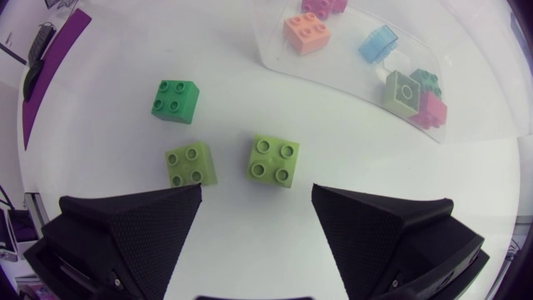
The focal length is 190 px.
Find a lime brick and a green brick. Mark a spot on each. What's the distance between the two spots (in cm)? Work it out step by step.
Lime brick: pixel (273, 160), depth ≈ 12.6 cm
Green brick: pixel (176, 99), depth ≈ 13.8 cm
Gap across the image ≈ 8.8 cm
Depth gap = 13.8 − 12.6 = 1.2 cm
Total distance = √(gap across the image² + depth gap²) = √(8.8² + 1.2²) = 8.9 cm
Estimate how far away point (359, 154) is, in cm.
14.3
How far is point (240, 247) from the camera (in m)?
0.13
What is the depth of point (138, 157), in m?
0.15
